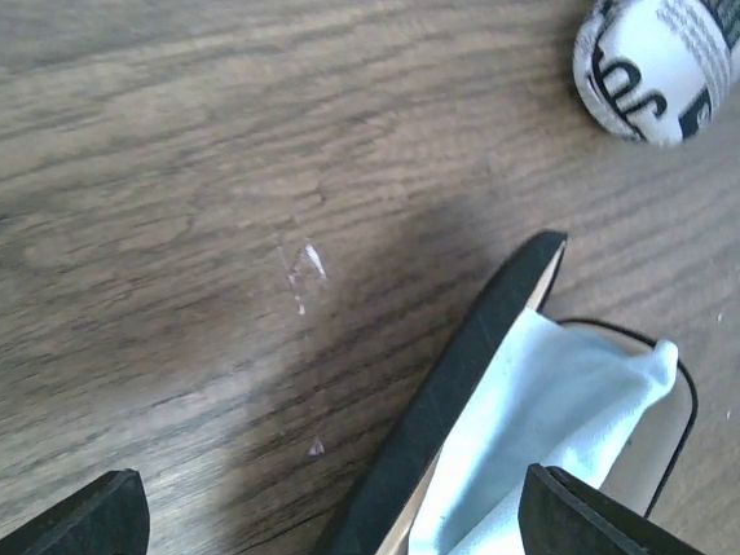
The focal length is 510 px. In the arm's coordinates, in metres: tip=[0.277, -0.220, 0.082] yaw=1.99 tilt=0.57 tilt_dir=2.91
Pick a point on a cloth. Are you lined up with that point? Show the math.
Cloth: at (560, 400)
Going straight down, the gripper lands at: (251, 425)
Gap right in the image ≈ 0.108 m
Gap up in the image ≈ 0.004 m
Image right, in the arm's axes = (cos(yaw), sin(yaw)) = (cos(1.99), sin(1.99)) = (-0.407, 0.913)
Image up, in the arm's axes = (-sin(yaw), cos(yaw)) = (-0.913, -0.407)
Move = gap right × image right + gap up × image up = 0.108 × (-0.407, 0.913) + 0.004 × (-0.913, -0.407) = (-0.048, 0.097) m
Goal = tip + move = (0.277, -0.220) + (-0.048, 0.097) = (0.229, -0.123) m
Distance to move = √((-0.048)² + 0.097²) = 0.108 m
Lined up (within 0.02 m)? 0.108 ≥ 0.02, so no
